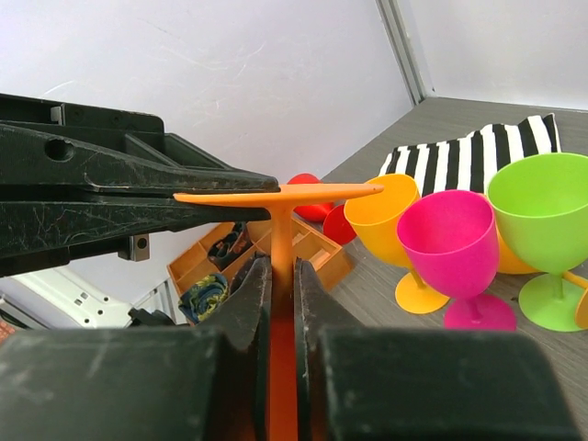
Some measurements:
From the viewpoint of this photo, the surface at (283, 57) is 75.3 cm away.
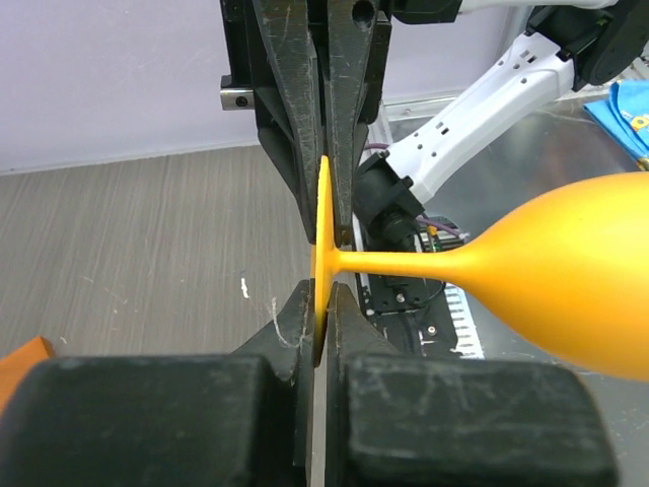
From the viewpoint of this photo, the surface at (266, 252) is 57.0 cm away.
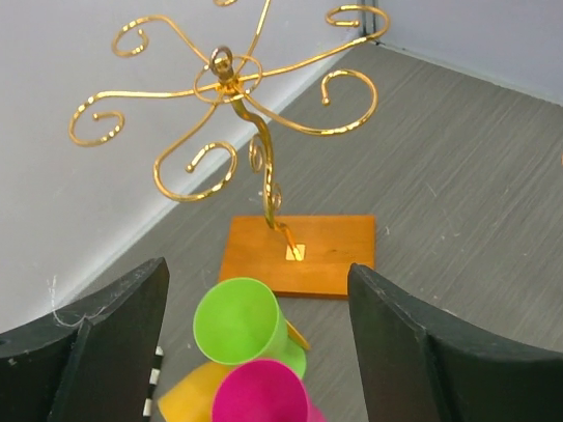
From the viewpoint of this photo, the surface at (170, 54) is 57.8 cm away.
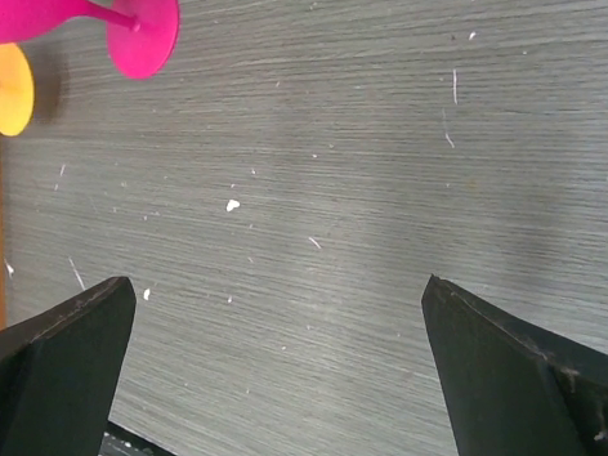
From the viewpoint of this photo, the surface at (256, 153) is 31.6 cm away.
